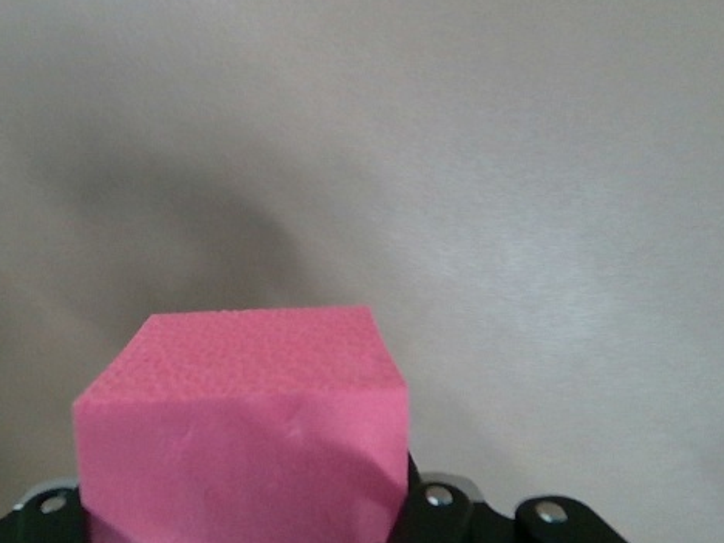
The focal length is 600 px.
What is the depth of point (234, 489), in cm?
10.7
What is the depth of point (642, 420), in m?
0.244
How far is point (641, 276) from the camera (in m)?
0.242
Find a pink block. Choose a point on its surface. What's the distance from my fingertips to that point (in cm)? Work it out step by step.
Where the fingertips would meet: at (261, 435), depth ≈ 16.4 cm
Pink block: at (243, 432), depth ≈ 10.7 cm
Forward = object depth − fingertip depth = 10.7 − 16.4 = -5.7 cm
Right of the fingertips ≈ 0.1 cm
Down from the fingertips ≈ -2.1 cm
Straight-line distance = √(forward² + right² + down²) = √((-5.7)² + 0.1² + (-2.1)²) = 6.1 cm
